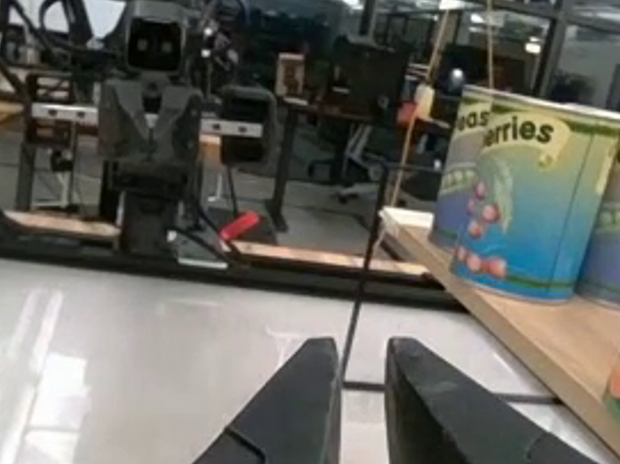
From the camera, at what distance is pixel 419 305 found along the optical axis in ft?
2.489

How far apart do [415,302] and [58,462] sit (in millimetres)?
451

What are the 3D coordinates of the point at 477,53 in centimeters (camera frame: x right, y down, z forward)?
(88.4, -94.5, 397.8)

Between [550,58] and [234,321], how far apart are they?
12.604ft

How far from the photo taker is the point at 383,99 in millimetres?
3619

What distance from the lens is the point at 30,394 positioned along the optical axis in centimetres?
43.8

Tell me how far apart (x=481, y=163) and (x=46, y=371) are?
295 millimetres

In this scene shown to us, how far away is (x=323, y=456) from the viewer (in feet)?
0.233

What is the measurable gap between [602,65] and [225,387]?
13.440 feet

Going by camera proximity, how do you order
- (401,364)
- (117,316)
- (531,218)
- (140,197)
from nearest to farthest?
(401,364), (531,218), (117,316), (140,197)

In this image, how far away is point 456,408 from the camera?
0.265 ft

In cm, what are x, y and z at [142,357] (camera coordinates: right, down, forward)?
(-11.5, 8.7, 51.0)

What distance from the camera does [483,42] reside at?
3.965 m

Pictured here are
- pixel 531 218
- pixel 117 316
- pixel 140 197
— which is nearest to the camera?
pixel 531 218

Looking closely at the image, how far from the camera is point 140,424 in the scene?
430mm

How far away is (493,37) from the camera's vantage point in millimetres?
3952

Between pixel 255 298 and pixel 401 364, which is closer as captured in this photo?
pixel 401 364

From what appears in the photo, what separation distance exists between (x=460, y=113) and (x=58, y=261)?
1.337ft

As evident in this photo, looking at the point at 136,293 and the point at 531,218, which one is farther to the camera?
the point at 136,293

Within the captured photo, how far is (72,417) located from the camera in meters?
0.424

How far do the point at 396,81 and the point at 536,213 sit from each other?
3343mm

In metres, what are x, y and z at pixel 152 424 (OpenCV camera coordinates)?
(-0.093, 0.113, 0.432)
